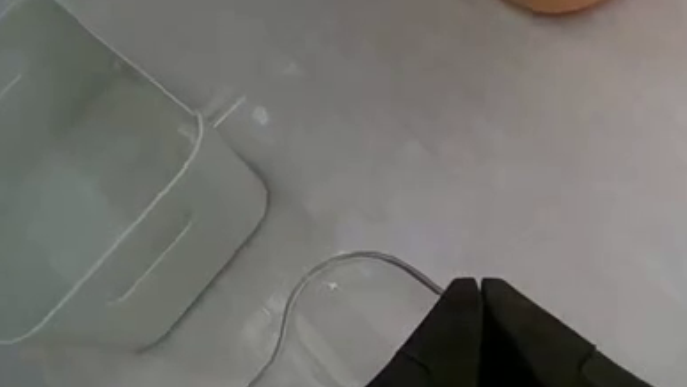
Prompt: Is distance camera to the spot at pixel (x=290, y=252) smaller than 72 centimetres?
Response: yes

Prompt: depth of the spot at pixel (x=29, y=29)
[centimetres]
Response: 39.3 centimetres

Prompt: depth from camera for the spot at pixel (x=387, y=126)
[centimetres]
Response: 35.2 centimetres

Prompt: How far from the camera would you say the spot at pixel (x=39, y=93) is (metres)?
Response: 0.429 metres

